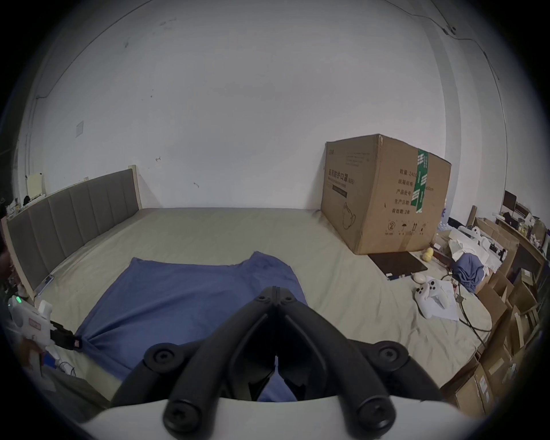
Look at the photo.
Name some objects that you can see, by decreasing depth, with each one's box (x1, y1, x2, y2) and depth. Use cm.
dark brown flat board: [368, 252, 427, 279], 54.4 cm
large cardboard box: [321, 134, 451, 254], 52.9 cm

